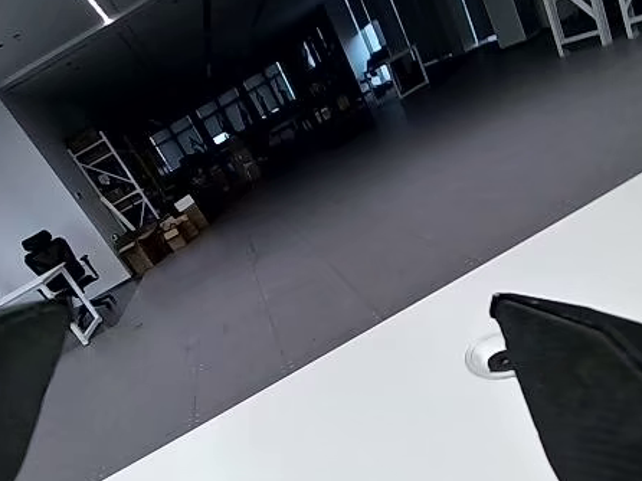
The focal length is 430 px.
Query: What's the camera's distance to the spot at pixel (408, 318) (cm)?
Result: 54.4
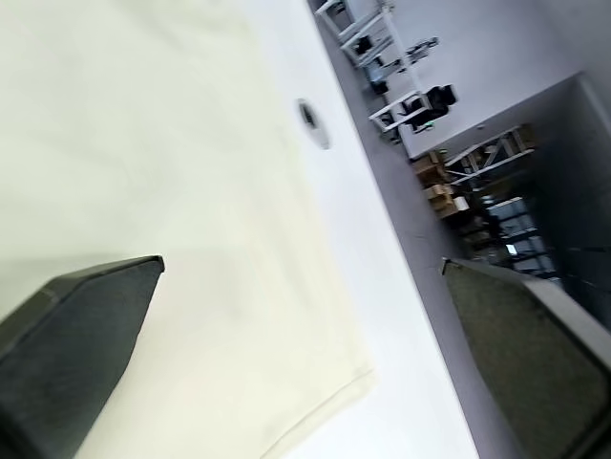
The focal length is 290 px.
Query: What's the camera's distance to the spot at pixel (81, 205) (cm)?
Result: 10.9
